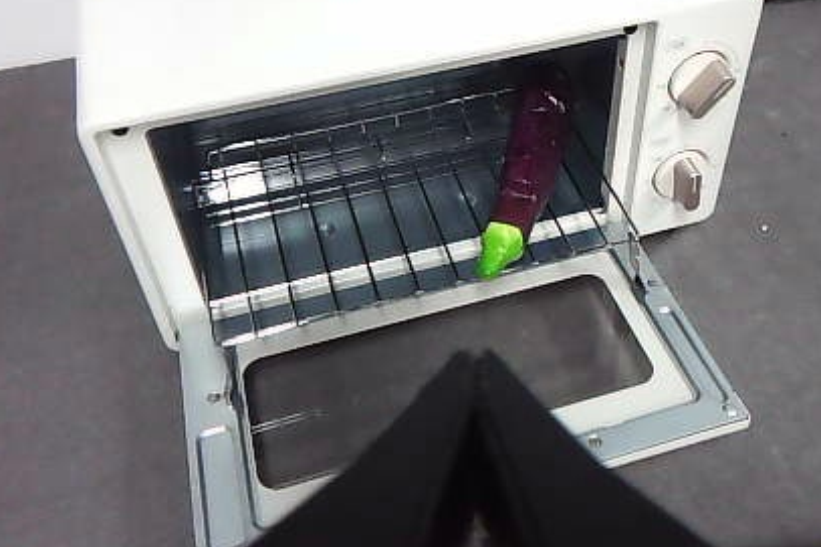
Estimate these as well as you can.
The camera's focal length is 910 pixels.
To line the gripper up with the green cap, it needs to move 1.4 cm to the right.
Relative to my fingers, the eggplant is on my right.
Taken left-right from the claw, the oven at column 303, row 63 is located 8.5 cm to the left.
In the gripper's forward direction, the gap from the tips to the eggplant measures 41.7 cm.
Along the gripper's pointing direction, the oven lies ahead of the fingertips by 34.0 cm.
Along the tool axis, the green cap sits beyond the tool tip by 36.3 cm.
